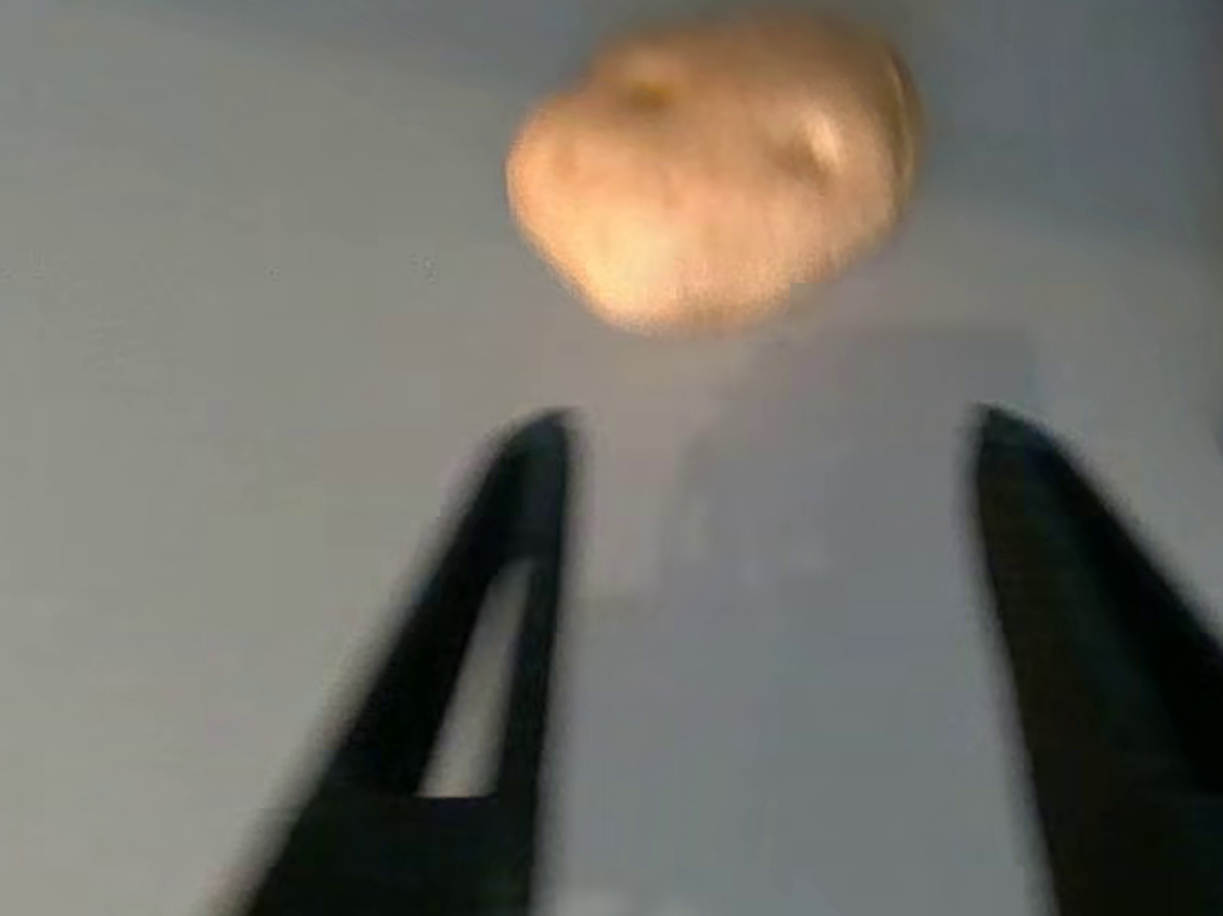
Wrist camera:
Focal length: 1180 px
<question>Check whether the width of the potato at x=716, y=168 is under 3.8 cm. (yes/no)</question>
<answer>No.</answer>
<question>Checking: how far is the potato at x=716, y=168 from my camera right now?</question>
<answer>242 mm from the camera.</answer>
